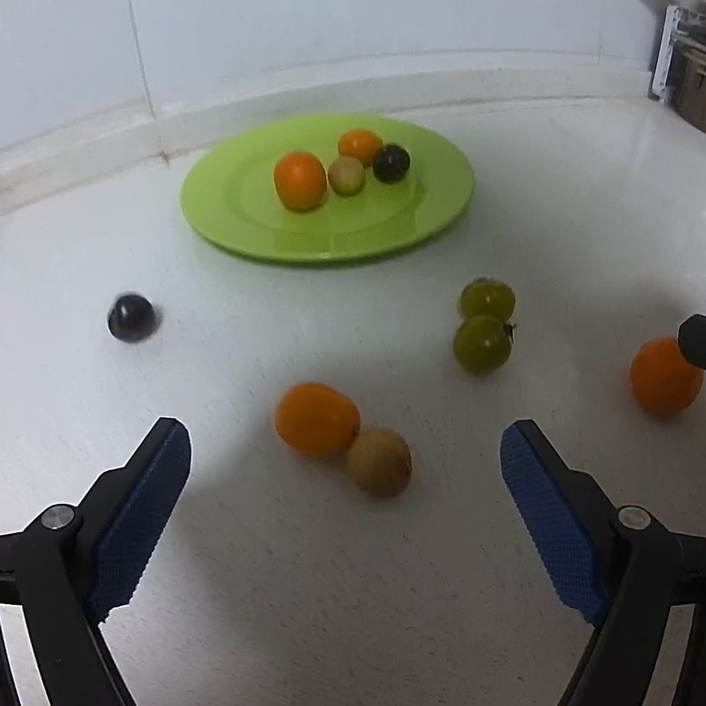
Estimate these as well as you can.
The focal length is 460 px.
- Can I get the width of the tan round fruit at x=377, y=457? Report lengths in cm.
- Around 2.5 centimetres, I'd say.
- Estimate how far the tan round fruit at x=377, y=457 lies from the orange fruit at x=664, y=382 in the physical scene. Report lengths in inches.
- Roughly 5.5 inches.
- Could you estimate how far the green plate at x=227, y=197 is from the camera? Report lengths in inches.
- Maybe 13.0 inches.
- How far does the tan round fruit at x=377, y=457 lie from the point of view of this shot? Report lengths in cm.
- I'd say 16.5 centimetres.
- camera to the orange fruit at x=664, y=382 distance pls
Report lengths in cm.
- The depth is 17.6 centimetres.
